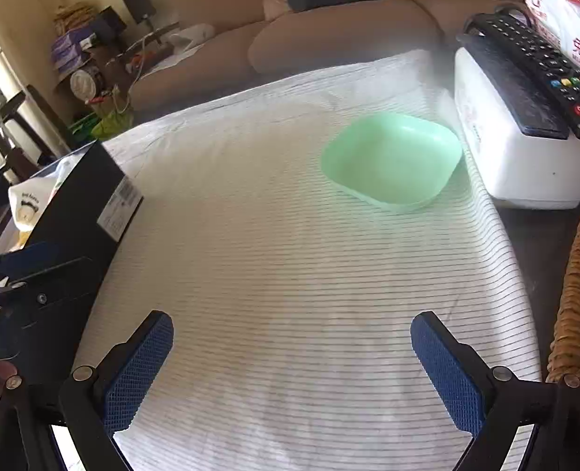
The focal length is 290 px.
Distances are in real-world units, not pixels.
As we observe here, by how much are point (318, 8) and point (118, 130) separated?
44.19 inches

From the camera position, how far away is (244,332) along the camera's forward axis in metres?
0.217

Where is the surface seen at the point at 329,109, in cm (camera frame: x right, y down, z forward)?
(5.4, -17.3, 36.8)

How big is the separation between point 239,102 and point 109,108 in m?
1.180

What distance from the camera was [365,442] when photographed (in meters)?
0.143

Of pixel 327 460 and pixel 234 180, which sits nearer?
pixel 327 460

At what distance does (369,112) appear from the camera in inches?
13.32

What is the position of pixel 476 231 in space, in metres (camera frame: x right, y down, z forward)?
(0.152, -0.002, 0.200)

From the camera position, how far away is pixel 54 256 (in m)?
0.241

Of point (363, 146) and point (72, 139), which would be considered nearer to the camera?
point (363, 146)

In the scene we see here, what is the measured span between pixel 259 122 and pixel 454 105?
272 millimetres

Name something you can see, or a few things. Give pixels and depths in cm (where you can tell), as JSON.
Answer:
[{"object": "remote", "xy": [547, 74]}, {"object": "white appliance", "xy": [514, 159], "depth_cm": 15.5}, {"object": "green dish", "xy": [393, 159], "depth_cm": 27.7}, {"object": "basket", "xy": [579, 280]}]

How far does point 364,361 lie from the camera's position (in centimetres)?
17.7

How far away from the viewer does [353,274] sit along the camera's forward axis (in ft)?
0.718

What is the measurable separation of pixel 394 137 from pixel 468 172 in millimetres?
101

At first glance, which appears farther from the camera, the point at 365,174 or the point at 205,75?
the point at 205,75

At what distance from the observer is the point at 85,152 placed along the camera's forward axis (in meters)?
0.284

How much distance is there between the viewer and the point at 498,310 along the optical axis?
15.8cm
